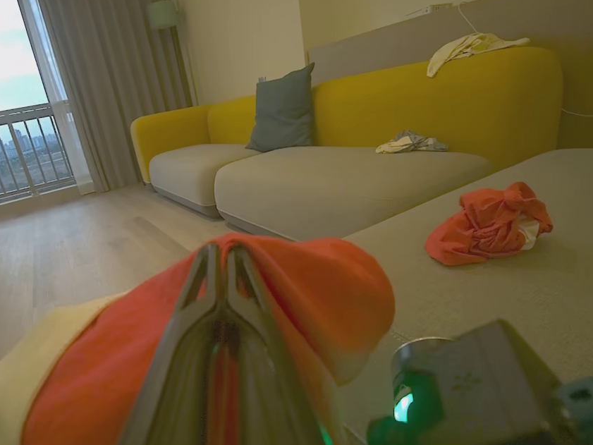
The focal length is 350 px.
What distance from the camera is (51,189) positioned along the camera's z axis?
2961 millimetres

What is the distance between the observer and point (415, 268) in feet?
1.87

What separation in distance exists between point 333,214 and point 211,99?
2.58 meters

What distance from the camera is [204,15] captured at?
2887 millimetres

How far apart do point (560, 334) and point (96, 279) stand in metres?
1.56

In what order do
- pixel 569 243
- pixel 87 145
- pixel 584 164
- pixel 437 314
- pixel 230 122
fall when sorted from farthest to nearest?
1. pixel 87 145
2. pixel 230 122
3. pixel 584 164
4. pixel 569 243
5. pixel 437 314

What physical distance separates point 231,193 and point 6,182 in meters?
2.54

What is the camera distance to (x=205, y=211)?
2.00m

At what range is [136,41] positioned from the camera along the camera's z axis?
120.53 inches

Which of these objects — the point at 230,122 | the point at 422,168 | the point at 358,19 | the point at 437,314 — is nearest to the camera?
the point at 437,314

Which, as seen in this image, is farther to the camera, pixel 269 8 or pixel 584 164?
pixel 269 8

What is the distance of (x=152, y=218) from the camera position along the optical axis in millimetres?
2169

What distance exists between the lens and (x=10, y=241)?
2068 millimetres

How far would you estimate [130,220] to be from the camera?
7.210ft

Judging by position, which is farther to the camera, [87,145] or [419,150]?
[87,145]

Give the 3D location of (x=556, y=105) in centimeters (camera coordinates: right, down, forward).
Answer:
(86.9, -39.6, 129.0)

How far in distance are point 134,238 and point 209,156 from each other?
66.0 centimetres

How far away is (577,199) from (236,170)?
49.15 inches

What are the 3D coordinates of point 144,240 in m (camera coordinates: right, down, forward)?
(-0.842, 0.105, 1.821)

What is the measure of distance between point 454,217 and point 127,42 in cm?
349.6

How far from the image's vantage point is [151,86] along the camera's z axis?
3.25 meters

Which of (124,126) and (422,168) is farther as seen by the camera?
(124,126)

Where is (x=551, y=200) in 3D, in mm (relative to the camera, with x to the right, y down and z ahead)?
(487, -43, 746)
